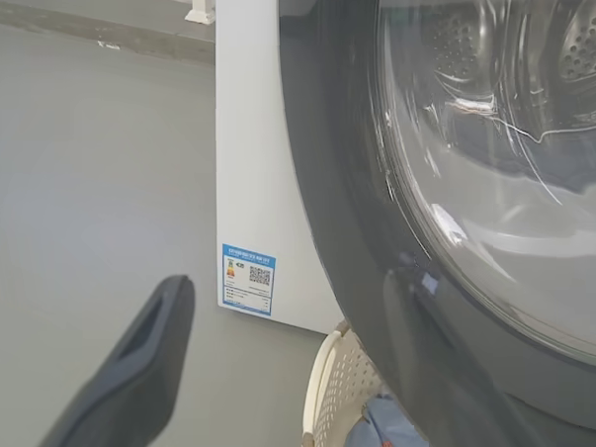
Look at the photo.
Which of these two is further from the camera: the blue label seen at <249, 278>, the basket seen at <319, 380>?
=> blue label
depth of the spot at <83, 304>
[centimetres] Leave out the unit.
=> 66.2
Which of the spot at <72, 39> and the spot at <34, 271> is at the front, depth-wise?
=> spot at <34, 271>
Is the spot at <125, 269> or the spot at <211, 374> the nearer one?
=> spot at <211, 374>
